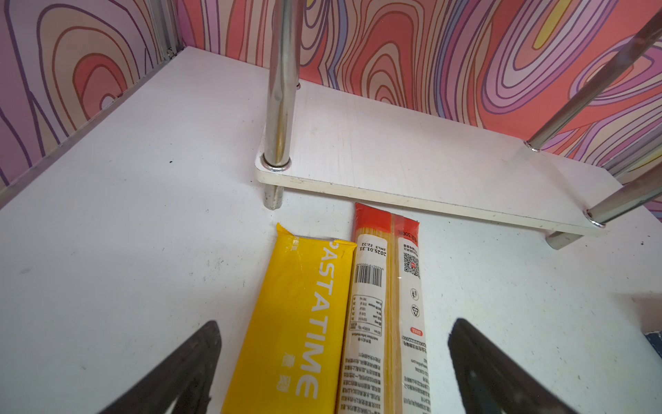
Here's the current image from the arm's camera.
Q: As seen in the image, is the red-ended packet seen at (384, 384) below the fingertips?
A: yes
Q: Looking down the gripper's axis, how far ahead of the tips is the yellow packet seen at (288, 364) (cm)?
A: 4.3 centimeters
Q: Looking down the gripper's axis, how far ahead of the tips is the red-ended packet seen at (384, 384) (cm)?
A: 3.8 centimeters
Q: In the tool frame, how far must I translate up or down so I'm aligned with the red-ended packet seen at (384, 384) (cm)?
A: 10.7 centimeters down
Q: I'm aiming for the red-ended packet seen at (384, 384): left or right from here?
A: right
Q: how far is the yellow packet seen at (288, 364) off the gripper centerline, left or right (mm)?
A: 32 millimeters left
